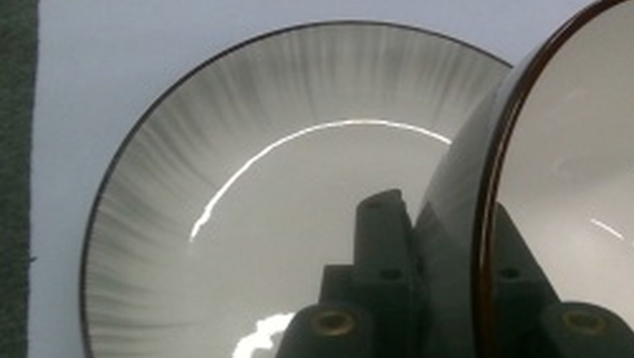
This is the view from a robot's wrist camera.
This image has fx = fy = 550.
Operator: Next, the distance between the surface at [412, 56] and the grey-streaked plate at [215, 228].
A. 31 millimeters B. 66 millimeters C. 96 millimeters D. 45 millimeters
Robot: C.
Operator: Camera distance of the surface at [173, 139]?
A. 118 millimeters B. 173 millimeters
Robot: B.
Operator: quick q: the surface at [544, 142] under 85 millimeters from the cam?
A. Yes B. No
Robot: B.
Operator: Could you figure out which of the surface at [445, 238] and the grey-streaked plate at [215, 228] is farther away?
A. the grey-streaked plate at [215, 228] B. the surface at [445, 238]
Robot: A.
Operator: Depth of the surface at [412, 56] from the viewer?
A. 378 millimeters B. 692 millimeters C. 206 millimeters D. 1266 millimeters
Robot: C.
